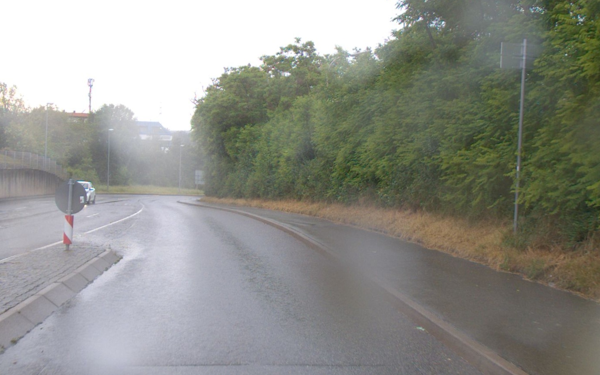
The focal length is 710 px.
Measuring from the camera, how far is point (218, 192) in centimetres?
6332

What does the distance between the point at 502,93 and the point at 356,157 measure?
41.2 feet

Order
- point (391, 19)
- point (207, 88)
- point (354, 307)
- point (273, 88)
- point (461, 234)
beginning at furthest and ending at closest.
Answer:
point (207, 88), point (273, 88), point (391, 19), point (461, 234), point (354, 307)

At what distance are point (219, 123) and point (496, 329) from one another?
52.9 metres

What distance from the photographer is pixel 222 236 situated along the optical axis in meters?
19.0

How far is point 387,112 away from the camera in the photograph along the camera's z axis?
75.8 ft

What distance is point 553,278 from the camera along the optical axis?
1004 centimetres

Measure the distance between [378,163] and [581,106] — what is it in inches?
480

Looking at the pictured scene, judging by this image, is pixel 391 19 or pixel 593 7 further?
pixel 391 19

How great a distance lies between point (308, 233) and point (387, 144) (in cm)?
602

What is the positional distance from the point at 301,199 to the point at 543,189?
21532mm

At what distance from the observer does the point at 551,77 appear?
506 inches

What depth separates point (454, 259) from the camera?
12630 mm

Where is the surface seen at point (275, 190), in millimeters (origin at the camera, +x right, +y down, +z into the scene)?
(-1448, 174, 41683)

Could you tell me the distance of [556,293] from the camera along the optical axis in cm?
983

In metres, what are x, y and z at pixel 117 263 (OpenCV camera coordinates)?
(-3.33, 1.33, 12.79)

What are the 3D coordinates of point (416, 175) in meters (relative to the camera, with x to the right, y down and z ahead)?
(3.11, -0.32, 19.10)

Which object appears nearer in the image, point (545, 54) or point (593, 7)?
point (593, 7)

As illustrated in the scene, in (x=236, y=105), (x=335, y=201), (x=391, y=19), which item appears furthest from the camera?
(x=236, y=105)

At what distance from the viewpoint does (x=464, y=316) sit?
7.48 metres

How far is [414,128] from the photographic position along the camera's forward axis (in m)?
20.4

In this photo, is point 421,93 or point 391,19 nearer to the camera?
point 421,93

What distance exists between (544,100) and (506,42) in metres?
3.33
